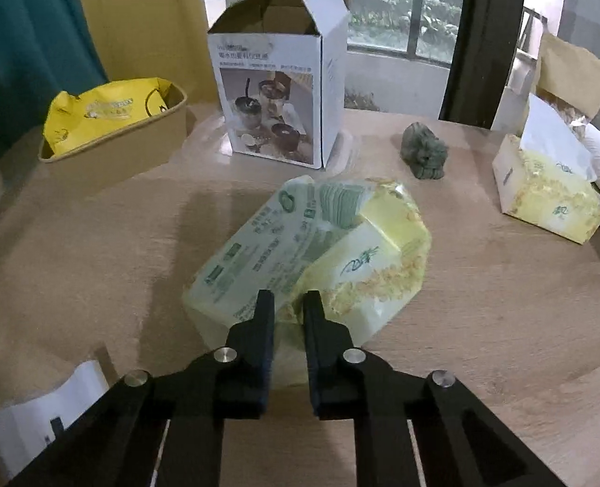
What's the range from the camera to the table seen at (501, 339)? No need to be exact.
~15 cm.

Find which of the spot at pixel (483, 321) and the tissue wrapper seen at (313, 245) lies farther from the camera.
The spot at pixel (483, 321).

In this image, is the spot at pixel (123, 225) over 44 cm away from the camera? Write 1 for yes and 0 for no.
0

